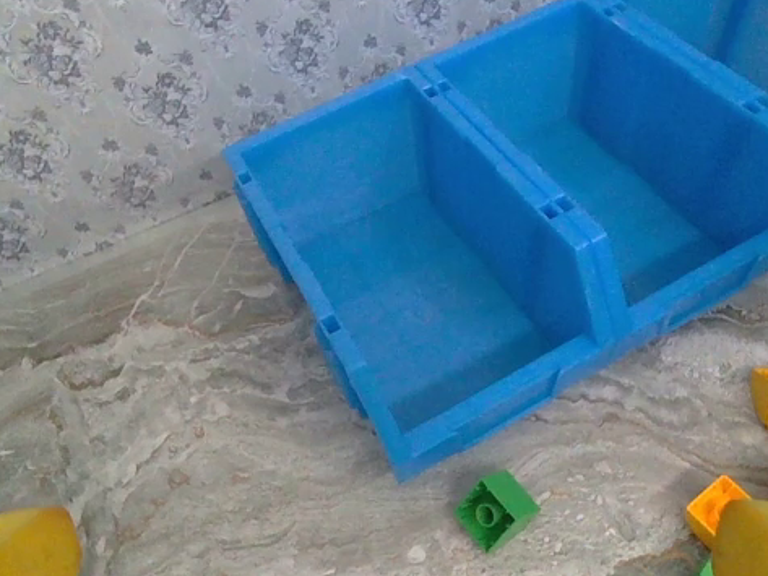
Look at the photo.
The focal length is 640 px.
The real width of the green lego at pixel (499,507) is roughly 0.040 m.
The range from the camera to the blue bin at pixel (502,214) is 0.415 m.
Seen from the camera, the green lego at pixel (499,507) lies at a depth of 0.366 m.
